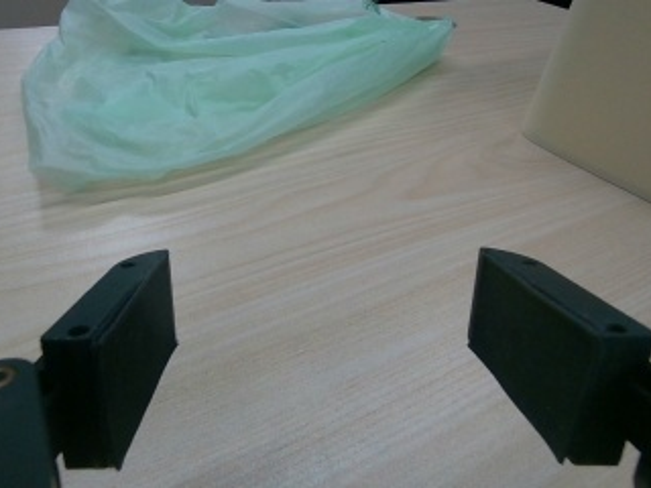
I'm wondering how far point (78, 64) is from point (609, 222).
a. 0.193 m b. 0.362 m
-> b.
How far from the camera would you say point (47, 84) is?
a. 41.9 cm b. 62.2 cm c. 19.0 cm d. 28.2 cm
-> d.
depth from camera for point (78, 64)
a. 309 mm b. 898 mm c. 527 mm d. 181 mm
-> a.
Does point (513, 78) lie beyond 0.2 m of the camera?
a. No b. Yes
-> b.
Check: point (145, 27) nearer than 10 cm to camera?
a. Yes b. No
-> b.
